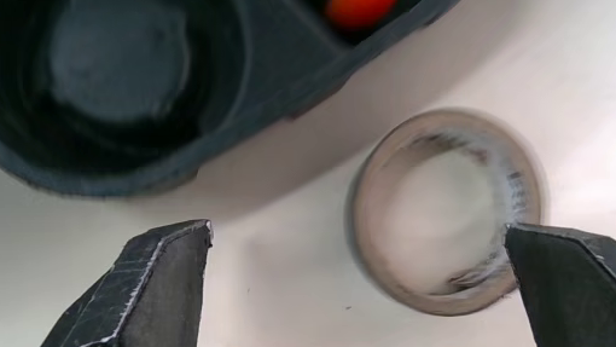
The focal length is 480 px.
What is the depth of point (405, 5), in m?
0.115
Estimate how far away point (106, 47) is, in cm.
11.2
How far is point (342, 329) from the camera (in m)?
0.126
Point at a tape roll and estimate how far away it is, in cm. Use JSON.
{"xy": [426, 134], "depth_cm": 12.4}
